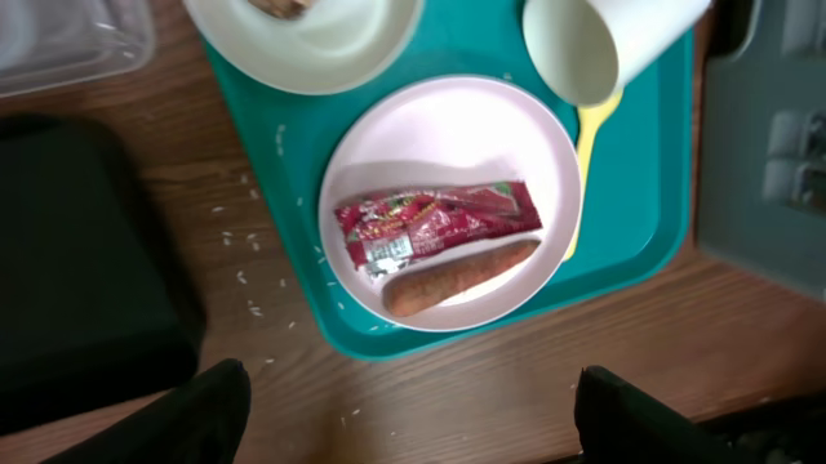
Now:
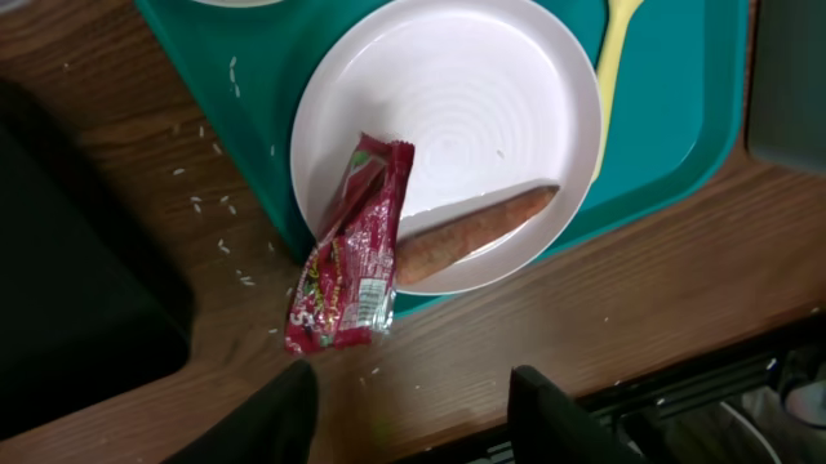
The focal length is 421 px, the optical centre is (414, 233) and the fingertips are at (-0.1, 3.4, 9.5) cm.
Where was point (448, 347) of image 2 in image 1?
[426, 396]
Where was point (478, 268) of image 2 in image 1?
[464, 312]
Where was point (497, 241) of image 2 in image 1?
[484, 286]
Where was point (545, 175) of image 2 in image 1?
[529, 232]
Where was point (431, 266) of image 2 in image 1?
[424, 298]
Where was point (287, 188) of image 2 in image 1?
[307, 234]
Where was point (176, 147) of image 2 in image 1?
[219, 189]
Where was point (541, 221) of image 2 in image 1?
[523, 274]
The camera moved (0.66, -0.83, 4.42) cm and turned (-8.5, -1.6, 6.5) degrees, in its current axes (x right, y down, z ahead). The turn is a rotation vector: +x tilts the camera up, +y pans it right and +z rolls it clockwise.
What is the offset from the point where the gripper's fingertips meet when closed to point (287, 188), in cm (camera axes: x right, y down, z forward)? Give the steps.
In image 1: (307, 234)
Lens distortion: small
With the camera's turn undone = (307, 234) rotated by (8.5, 1.6, -6.5) degrees = (316, 183)
Parallax in x = 316 − 287 = 29 px
Pixels from centre = 316 − 414 = -98 px
Depth = (focal length × move right − pixels from centre × move ahead) ÷ parallax = (421 × 0.66 − (-98) × 4.42) ÷ 29 = (277.86 − (-433.16)) ÷ 29 = 711.02 ÷ 29 = 24.5 cm
Right of the camera = (x − centre x) × depth ÷ focal length = (287 − 414) × 24.5 ÷ 421 = -7.4 cm
Down from the camera = (y − centre y) × depth ÷ focal length = (188 − 233) × 24.5 ÷ 421 = -2.6 cm
From the fingertips = (right, down, depth) − fingertips = (-7.4, -2.6, 24.5) − (-0.1, 3.4, 9.5) = (-7.3, -6.0, 15.0) cm
Between the fingers? no
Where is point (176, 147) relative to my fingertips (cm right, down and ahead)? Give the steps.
In image 1: (219, 189)
Lens distortion: small
With the camera's turn undone = (219, 189) rotated by (8.5, 1.6, -6.5) degrees = (222, 148)
Parallax in x = 222 − 176 = 46 px
Pixels from centre = 222 − 414 = -192 px
Depth = (focal length × move right − pixels from centre × move ahead) ÷ parallax = (421 × 0.66 − (-192) × 4.42) ÷ 46 = (277.86 − (-848.64)) ÷ 46 = 1126.5 ÷ 46 = 24.5 cm
Right of the camera ≈ -14.0 cm
Down from the camera ≈ -5.1 cm
From the fingertips = (right, down, depth) − fingertips = (-14.0, -5.1, 24.5) − (-0.1, 3.4, 9.5) = (-13.9, -8.5, 15.0) cm
Between the fingers? no
